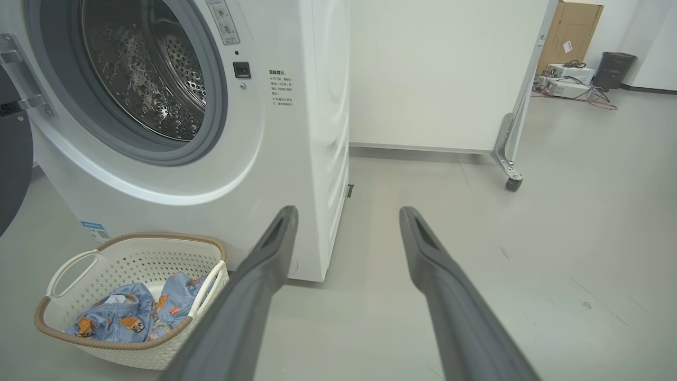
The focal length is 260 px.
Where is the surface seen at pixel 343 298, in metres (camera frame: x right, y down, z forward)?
(0.015, 0.242, 0.569)

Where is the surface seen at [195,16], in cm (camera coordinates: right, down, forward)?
(-17.2, -20.9, 31.3)

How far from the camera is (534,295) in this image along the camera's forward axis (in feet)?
1.856

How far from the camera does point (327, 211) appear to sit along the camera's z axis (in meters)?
0.535

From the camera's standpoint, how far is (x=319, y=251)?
50.9 centimetres

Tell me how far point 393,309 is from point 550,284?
0.382 meters

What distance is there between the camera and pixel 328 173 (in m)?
0.515

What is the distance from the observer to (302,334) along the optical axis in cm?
50.4

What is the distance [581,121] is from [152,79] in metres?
2.091

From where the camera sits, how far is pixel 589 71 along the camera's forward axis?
2.282m

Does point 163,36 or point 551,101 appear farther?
point 551,101

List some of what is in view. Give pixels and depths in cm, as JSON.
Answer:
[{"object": "basket", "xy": [124, 240], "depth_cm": 52.8}, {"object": "dark bin", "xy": [614, 69], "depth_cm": 217.3}, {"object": "caster", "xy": [513, 183], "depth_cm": 89.1}, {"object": "white partition panel", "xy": [439, 74], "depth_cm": 87.4}, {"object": "cardboard box", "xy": [576, 26], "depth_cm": 224.7}]

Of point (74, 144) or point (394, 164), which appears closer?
point (74, 144)

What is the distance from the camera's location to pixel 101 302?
0.488 metres

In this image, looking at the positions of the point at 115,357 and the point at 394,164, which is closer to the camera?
the point at 115,357

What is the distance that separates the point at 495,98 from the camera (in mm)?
895

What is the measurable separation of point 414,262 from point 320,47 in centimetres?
36.1

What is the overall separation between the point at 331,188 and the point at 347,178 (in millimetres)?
296
